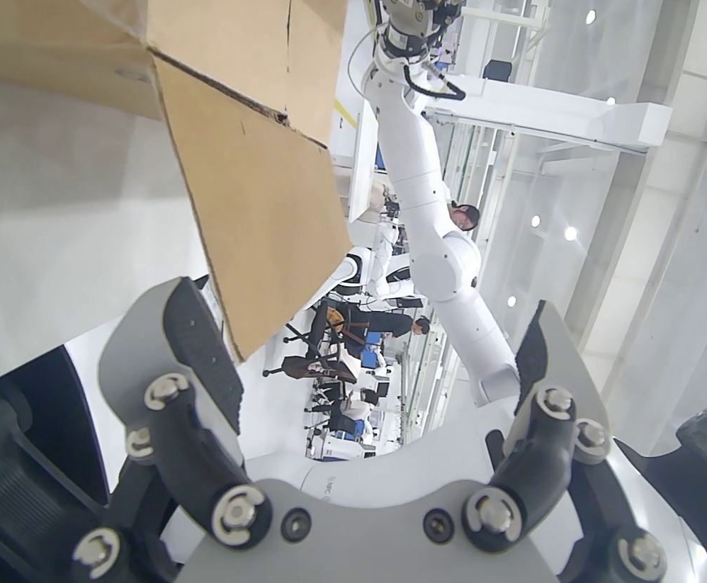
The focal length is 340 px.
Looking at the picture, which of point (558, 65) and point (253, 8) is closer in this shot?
point (253, 8)

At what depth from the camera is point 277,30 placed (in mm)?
198

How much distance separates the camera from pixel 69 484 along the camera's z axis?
2.203 ft

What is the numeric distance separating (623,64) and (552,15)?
1366mm

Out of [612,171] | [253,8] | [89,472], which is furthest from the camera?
[612,171]

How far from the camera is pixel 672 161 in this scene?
3938 mm

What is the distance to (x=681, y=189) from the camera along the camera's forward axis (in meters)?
3.998

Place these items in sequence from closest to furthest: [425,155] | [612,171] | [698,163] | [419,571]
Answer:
1. [419,571]
2. [425,155]
3. [698,163]
4. [612,171]

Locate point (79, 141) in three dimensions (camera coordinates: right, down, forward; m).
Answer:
(-0.219, -0.120, 0.266)

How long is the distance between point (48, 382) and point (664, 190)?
5.968 metres

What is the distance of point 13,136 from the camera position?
0.710 ft

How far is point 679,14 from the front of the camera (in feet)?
11.550

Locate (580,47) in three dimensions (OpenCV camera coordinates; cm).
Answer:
(348.3, -378.0, 477.5)

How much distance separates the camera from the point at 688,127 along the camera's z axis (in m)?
3.752

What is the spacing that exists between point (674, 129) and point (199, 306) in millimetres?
5890

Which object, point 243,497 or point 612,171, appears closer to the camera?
point 243,497

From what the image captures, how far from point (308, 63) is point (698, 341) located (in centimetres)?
551.9

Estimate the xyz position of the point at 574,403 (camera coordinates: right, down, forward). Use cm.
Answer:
(5.3, 2.7, 7.8)

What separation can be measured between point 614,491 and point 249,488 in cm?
7.7

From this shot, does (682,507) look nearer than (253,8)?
No

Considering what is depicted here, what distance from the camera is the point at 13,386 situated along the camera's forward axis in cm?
64.6

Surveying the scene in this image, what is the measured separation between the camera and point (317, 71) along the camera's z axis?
1.005 ft

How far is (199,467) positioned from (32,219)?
11.08 inches
